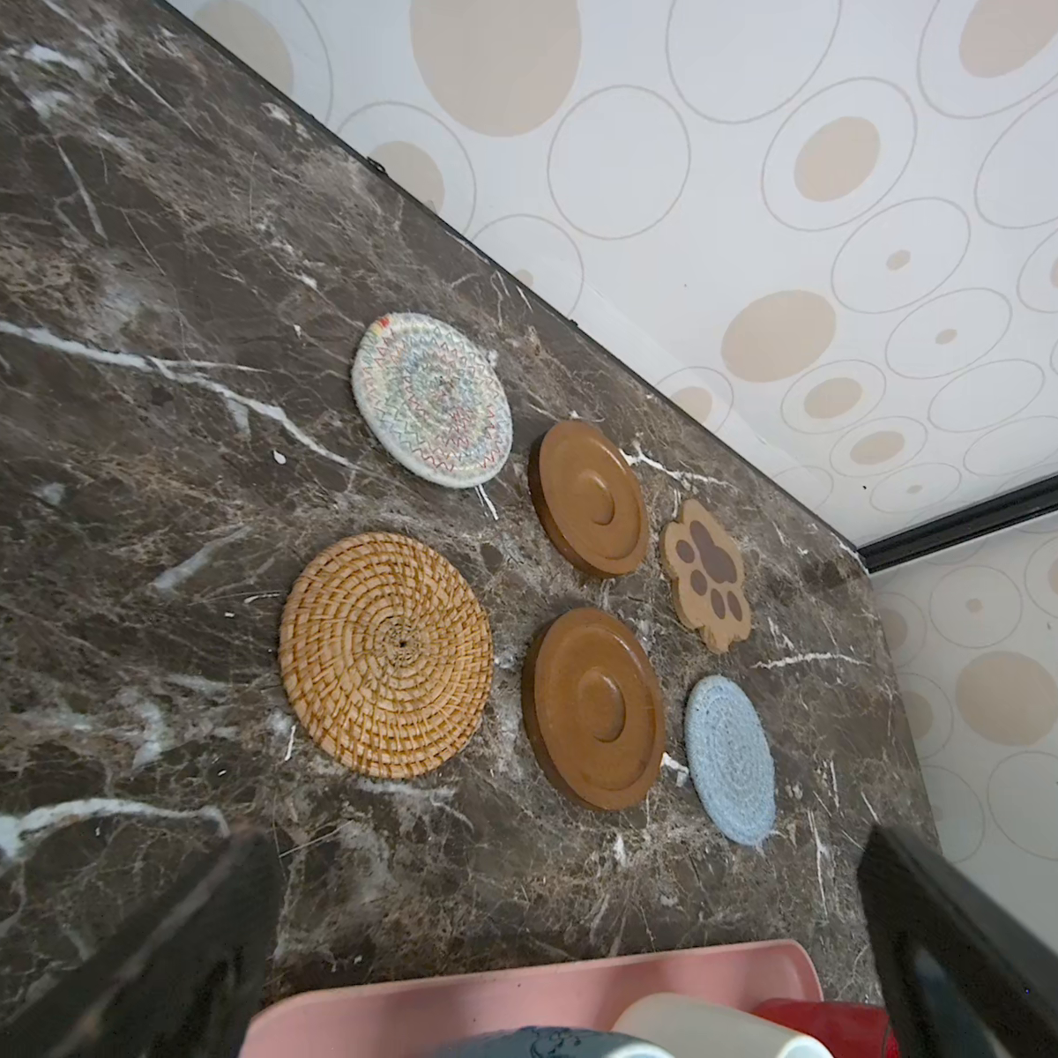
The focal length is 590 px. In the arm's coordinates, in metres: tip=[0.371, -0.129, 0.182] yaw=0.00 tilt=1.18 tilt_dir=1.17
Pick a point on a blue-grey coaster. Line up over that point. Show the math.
Blue-grey coaster: pixel (731, 762)
Going straight down, the gripper lands at: (206, 903)
Gap right in the picture ≈ 0.319 m
Gap up in the picture ≈ 0.083 m
Picture right, in the arm's axes = (cos(yaw), sin(yaw)) = (cos(0.00), sin(0.00)) = (1.000, 0.000)
Picture up, in the arm's axes = (-sin(yaw), cos(yaw)) = (0.000, 1.000)
Move = gap right * picture right + gap up * picture up = 0.319 * (1.000, 0.000) + 0.083 * (0.000, 1.000) = (0.319, 0.083) m
Target = tip + move = (0.371, -0.129) + (0.319, 0.083) = (0.690, -0.046) m
Distance to move = sqrt(0.319^2 + 0.083^2) = 0.330 m
Lined up to begin with (within 0.02 m)? 0.330 >= 0.02, so no
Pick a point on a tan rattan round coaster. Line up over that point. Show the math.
Tan rattan round coaster: pixel (384, 655)
Going straight down, the gripper lands at: (206, 903)
Gap right in the picture ≈ 0.047 m
Gap up in the picture ≈ 0.091 m
Picture right, in the arm's axes = (cos(yaw), sin(yaw)) = (cos(0.00), sin(0.00)) = (1.000, 0.000)
Picture up, in the arm's axes = (-sin(yaw), cos(yaw)) = (0.000, 1.000)
Move = gap right * picture right + gap up * picture up = 0.047 * (1.000, 0.000) + 0.091 * (0.000, 1.000) = (0.047, 0.091) m
Target = tip + move = (0.371, -0.129) + (0.047, 0.091) = (0.418, -0.038) m
Distance to move = sqrt(0.047^2 + 0.091^2) = 0.102 m
Lined up to begin with (within 0.02 m)? 0.102 >= 0.02, so no
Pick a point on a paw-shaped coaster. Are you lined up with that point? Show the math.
Paw-shaped coaster: pixel (702, 556)
Going straight down, the gripper lands at: (206, 903)
Gap right in the picture ≈ 0.311 m
Gap up in the picture ≈ 0.236 m
Picture right, in the arm's axes = (cos(yaw), sin(yaw)) = (cos(0.00), sin(0.00)) = (1.000, 0.000)
Picture up, in the arm's axes = (-sin(yaw), cos(yaw)) = (0.000, 1.000)
Move = gap right * picture right + gap up * picture up = 0.311 * (1.000, 0.000) + 0.236 * (0.000, 1.000) = (0.311, 0.236) m
Target = tip + move = (0.371, -0.129) + (0.311, 0.236) = (0.682, 0.107) m
Distance to move = sqrt(0.311^2 + 0.236^2) = 0.390 m
Lined up (within 0.02 m)? 0.390 >= 0.02, so no
